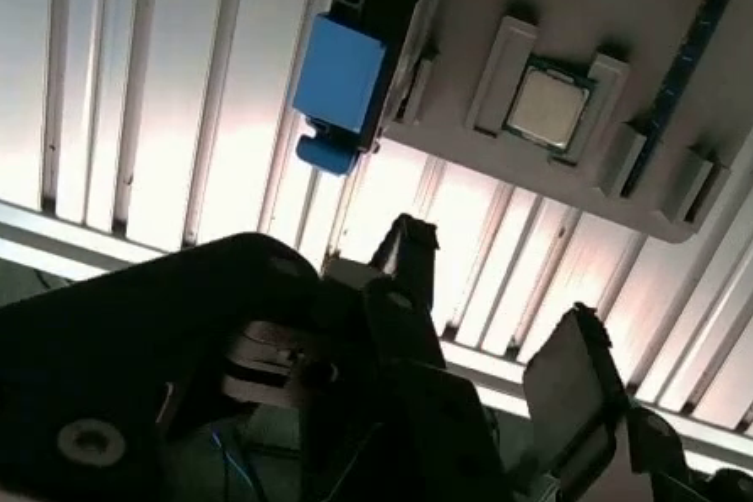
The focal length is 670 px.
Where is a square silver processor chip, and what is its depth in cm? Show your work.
Location: (547, 105)
Edge pixels: (534, 141), (560, 75)
Apparent span = √((560 − 534)² + (141 − 75)²) = 71 px
True span ≈ 3.3 cm
Depth = focal length × true span ÷ apparent span = 670 × 3.3 ÷ 71 = 31.1 cm
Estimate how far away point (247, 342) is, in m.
0.10
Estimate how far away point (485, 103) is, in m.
0.33
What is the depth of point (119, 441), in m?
0.07
